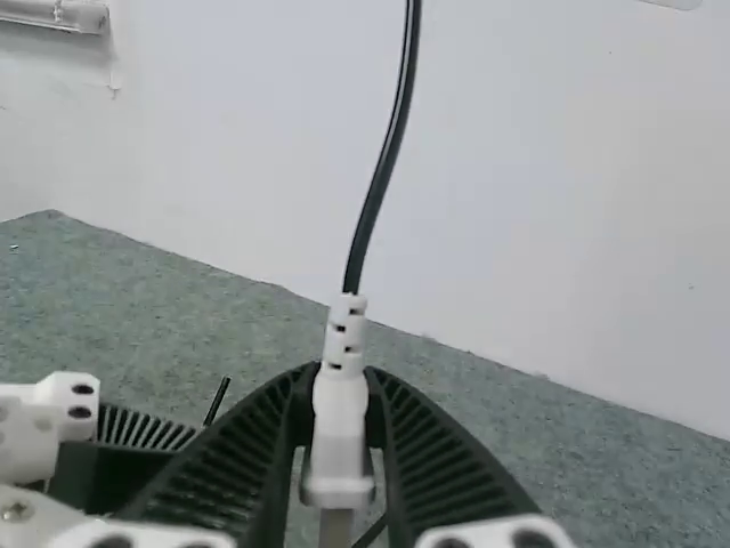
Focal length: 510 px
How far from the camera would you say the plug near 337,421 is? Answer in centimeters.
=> 10 centimeters
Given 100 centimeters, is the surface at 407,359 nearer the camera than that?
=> yep
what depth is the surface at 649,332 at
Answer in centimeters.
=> 46 centimeters
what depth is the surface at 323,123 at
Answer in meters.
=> 0.52 meters
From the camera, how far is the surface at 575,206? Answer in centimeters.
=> 45 centimeters
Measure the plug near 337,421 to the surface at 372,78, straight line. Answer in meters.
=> 0.43 meters
